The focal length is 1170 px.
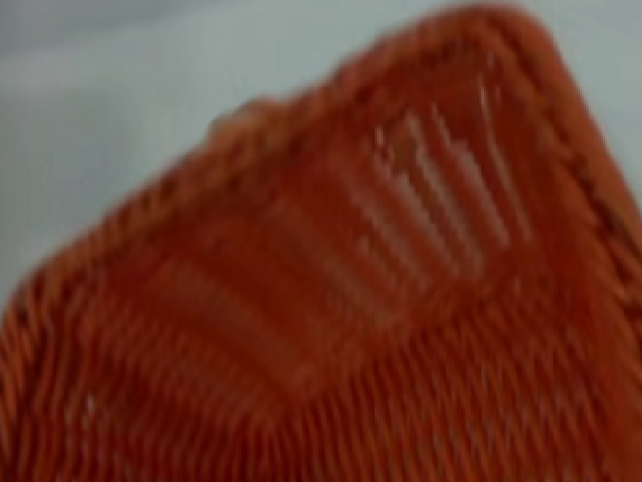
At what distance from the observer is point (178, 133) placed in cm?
56.0

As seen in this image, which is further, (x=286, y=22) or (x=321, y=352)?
(x=286, y=22)

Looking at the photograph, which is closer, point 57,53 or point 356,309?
point 356,309

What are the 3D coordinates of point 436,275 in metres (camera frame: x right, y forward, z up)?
(0.043, 0.441, -0.013)

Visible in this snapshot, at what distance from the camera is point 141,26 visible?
2.012ft

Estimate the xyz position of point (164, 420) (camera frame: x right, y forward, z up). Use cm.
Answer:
(-5.5, 42.4, -6.4)

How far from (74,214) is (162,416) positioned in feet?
0.48

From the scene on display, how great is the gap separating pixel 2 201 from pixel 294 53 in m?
0.15

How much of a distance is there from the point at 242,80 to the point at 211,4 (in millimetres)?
63

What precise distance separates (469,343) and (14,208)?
234 mm

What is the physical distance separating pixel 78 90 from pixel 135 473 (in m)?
0.25

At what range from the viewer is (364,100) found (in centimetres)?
39.2

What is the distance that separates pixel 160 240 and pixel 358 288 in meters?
0.08

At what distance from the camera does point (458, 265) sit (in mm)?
438

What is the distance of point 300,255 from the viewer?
16.95 inches

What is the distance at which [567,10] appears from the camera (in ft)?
1.80

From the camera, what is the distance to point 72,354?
1.316ft

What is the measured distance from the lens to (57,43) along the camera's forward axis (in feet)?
2.03

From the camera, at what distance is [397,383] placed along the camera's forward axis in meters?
0.43

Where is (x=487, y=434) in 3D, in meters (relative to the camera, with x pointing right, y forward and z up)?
(0.057, 0.398, -0.066)

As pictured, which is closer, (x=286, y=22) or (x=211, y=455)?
(x=211, y=455)
